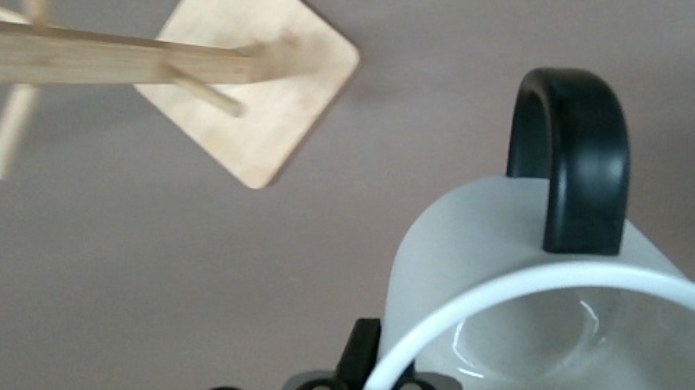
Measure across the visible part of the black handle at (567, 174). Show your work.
True size: about 4.2 cm
Endpoints: (563, 252), (574, 68)
Apparent size = sqrt((574 - 563)^2 + (252 - 68)^2) = 184 px
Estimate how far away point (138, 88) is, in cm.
50.3
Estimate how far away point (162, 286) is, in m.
0.535
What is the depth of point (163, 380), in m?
0.550
